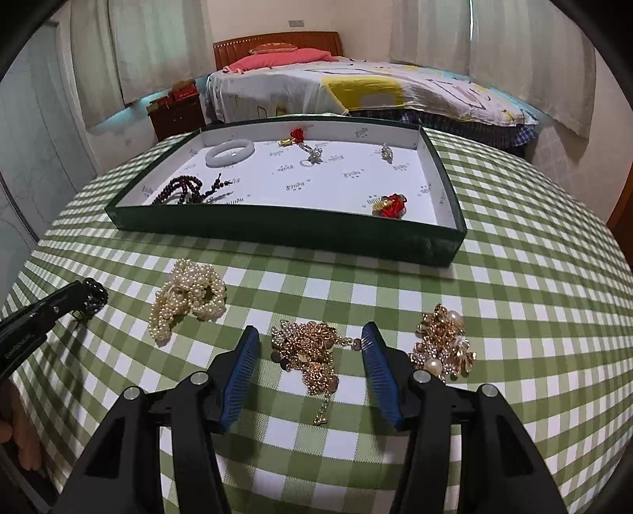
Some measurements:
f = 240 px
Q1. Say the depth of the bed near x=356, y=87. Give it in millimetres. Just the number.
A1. 412

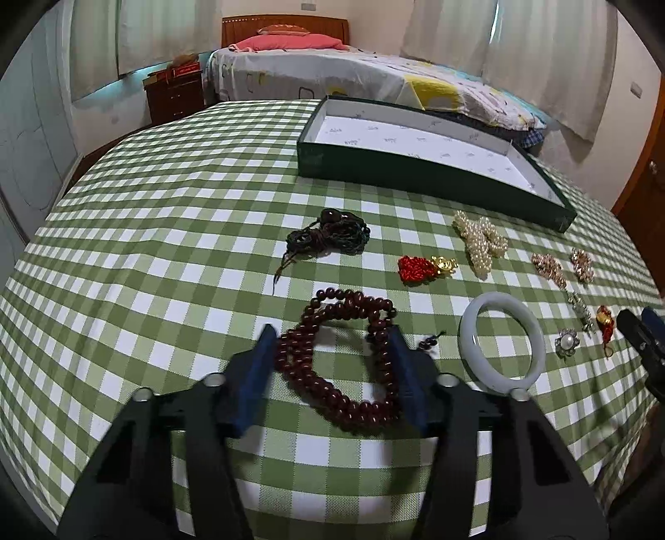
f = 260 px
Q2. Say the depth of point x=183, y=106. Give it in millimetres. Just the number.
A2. 1420

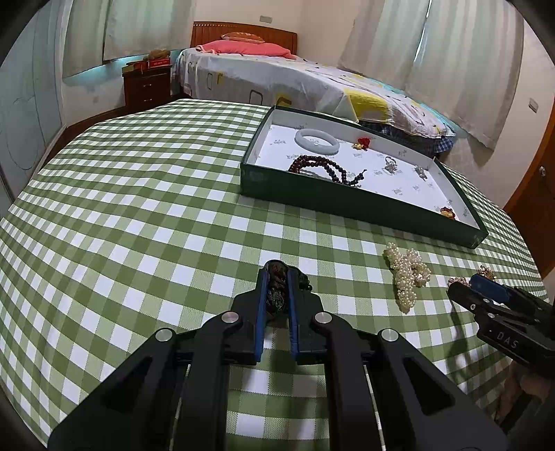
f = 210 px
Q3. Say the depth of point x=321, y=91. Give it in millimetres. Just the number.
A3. 509

